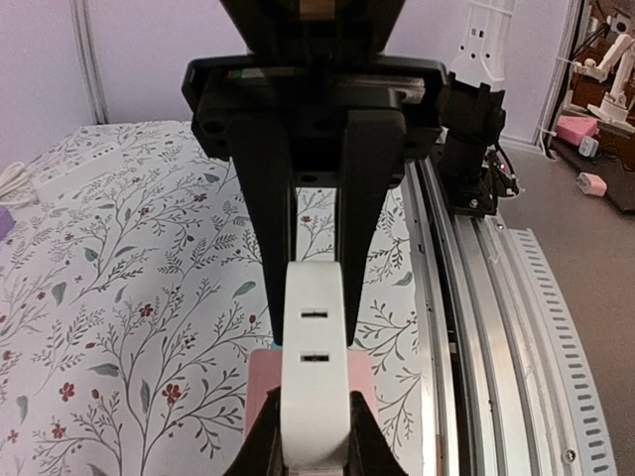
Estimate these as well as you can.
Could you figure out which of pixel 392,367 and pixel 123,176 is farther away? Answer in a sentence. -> Pixel 123,176 is further.
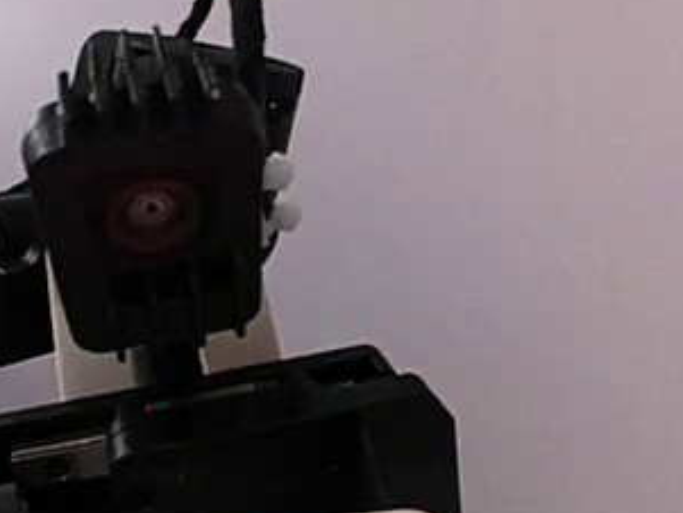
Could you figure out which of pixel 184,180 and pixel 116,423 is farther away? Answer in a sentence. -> Pixel 116,423 is further.
